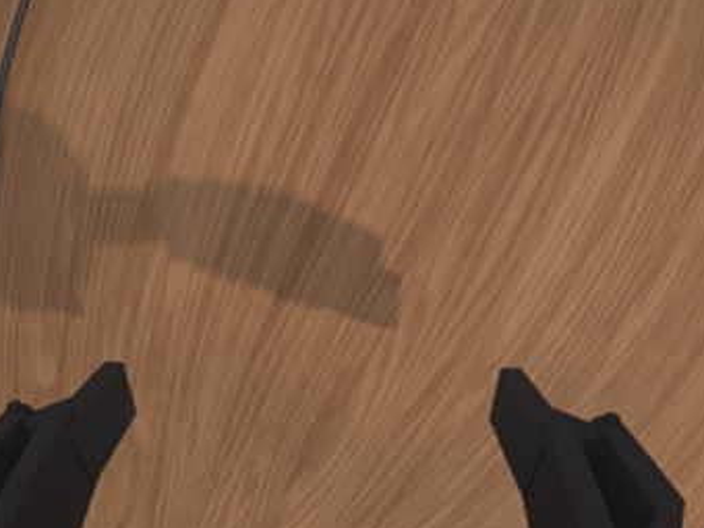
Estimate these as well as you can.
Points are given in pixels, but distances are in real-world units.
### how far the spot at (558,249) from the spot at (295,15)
116 mm

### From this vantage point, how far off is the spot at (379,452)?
169 mm

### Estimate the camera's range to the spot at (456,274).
145 mm

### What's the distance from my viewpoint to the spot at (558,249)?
142 mm

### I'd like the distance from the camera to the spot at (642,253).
141 mm

